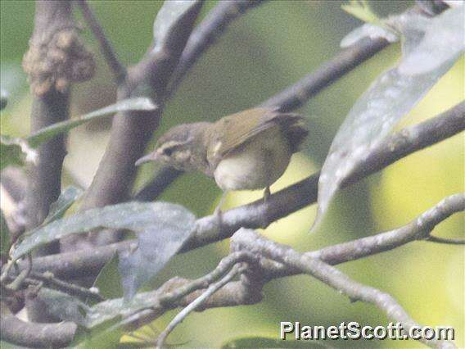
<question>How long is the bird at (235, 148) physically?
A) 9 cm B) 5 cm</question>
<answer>A</answer>
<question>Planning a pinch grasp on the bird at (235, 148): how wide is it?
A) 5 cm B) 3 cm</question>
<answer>A</answer>
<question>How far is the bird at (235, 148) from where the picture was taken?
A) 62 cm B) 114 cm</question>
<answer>A</answer>
